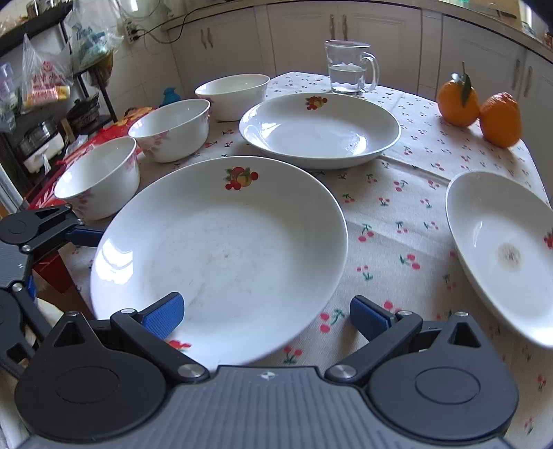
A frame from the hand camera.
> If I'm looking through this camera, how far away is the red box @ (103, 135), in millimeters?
514 mm
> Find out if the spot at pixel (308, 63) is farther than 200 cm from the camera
no
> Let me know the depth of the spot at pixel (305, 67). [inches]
42.8 in
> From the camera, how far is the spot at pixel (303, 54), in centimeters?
103.5 cm
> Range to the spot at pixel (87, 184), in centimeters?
25.7 cm
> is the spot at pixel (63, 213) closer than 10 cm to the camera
no
